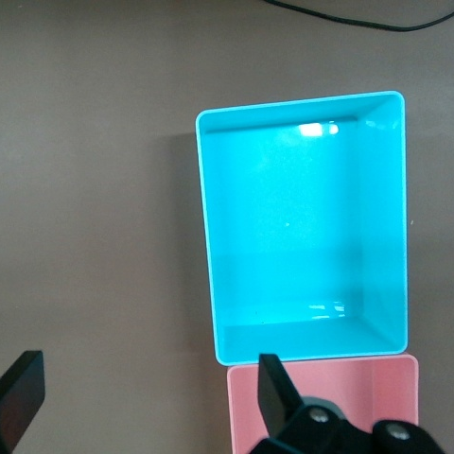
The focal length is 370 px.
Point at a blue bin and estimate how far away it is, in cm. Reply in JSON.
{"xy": [303, 177], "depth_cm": 53.4}
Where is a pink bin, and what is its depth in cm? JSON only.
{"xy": [372, 388], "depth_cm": 56.6}
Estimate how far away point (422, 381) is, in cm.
56.4
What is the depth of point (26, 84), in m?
0.536
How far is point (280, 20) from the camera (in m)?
0.510
